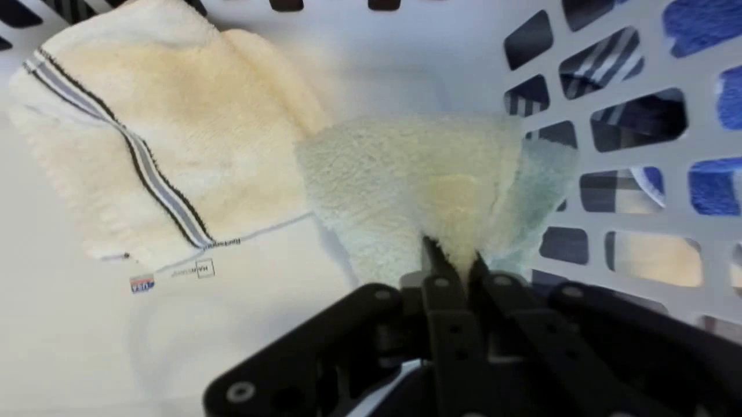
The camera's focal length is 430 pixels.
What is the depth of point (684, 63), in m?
0.167
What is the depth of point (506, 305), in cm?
11.6
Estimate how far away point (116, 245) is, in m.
0.285
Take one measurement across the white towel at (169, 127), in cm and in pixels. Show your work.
True span ~ 18.8 cm
Edge pixels: (50, 178), (298, 74)
Span in the image = sqrt((298 - 50)**2 + (178 - 74)**2) = 269 px
